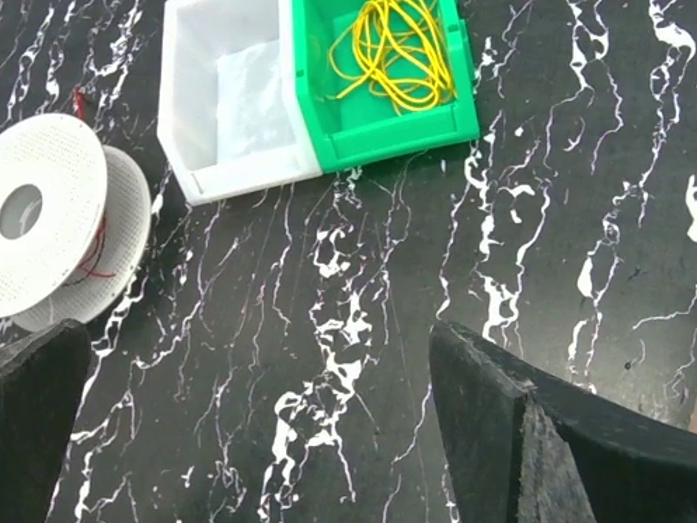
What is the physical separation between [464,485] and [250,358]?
36.9 centimetres

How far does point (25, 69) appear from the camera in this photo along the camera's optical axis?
690 mm

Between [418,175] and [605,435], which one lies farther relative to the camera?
[418,175]

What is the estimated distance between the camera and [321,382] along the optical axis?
451 millimetres

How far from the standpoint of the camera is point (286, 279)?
1.601ft

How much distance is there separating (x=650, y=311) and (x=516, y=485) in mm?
342

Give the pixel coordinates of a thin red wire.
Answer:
(91, 262)

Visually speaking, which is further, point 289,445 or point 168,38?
point 168,38

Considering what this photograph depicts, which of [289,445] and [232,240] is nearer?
[289,445]

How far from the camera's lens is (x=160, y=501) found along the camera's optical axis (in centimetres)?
46.1

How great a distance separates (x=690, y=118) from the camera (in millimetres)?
430

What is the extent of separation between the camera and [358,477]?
0.421 m

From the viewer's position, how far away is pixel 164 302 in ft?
1.702

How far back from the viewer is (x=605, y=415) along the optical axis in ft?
0.286

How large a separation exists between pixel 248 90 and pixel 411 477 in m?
0.366

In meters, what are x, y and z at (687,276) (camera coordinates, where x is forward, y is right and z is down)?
(0.399, 0.209, 0.010)

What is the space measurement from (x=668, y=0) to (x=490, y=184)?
0.602 feet

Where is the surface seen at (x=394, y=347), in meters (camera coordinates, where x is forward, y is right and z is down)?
(0.443, 0.032, 0.061)
